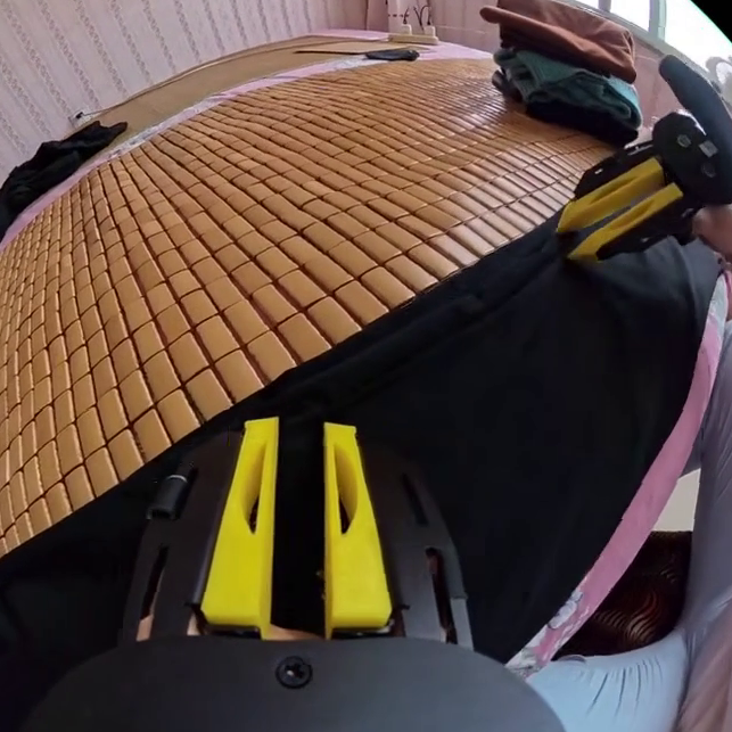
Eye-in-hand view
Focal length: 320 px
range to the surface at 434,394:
8 inches
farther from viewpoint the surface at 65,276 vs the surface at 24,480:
the surface at 65,276
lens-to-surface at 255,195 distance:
14 inches
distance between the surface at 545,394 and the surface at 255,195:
15 inches
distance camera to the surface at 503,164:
16 inches
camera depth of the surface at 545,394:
8 inches
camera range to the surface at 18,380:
9 inches
